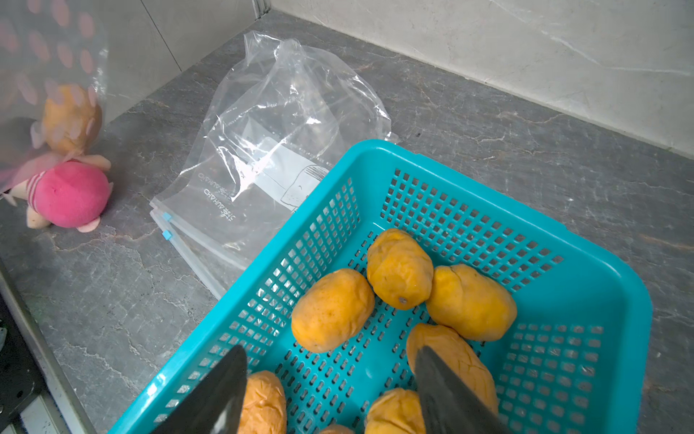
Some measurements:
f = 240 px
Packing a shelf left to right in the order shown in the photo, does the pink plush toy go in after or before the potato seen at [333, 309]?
before

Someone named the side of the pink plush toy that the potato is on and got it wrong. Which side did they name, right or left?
left

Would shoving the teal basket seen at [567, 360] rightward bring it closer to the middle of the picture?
no

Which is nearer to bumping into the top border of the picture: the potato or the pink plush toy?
the pink plush toy

